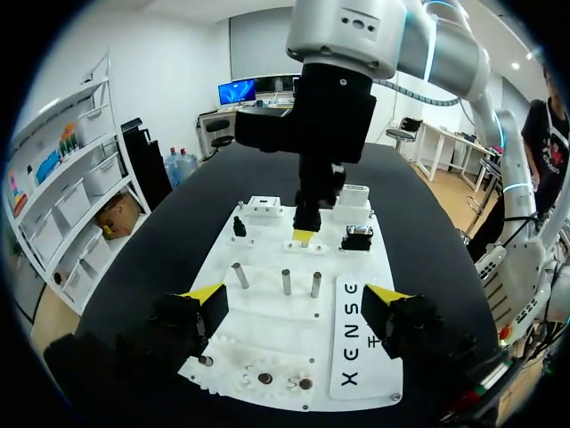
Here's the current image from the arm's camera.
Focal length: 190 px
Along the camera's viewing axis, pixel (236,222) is 0.25 m out.
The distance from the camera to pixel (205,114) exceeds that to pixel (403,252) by 1.92 m.
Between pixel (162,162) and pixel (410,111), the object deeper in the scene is pixel (410,111).
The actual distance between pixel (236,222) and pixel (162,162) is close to 1.73 m.
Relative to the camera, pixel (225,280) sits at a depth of 0.21 m.
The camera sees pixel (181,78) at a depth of 1.56 m.
